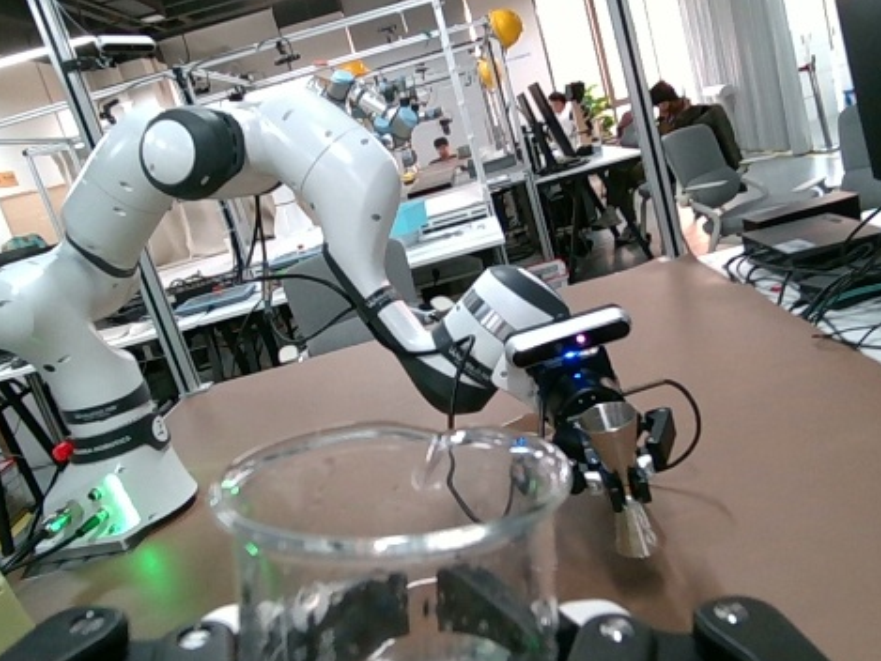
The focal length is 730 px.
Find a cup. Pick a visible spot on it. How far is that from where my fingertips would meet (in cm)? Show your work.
Where the fingertips would meet: at (428, 560), depth ≈ 16.4 cm
Cup: at (399, 613), depth ≈ 10.5 cm
Ahead = object depth − fingertip depth = 10.5 − 16.4 = -5.9 cm
Right of the fingertips ≈ 0.0 cm
Down from the fingertips ≈ -1.4 cm
Straight-line distance = √(ahead² + right² + down²) = √((-5.9)² + 0.0² + (-1.4)²) = 6.1 cm
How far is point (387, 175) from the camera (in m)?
0.80
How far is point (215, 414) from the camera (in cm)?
145.0
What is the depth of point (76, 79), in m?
1.52
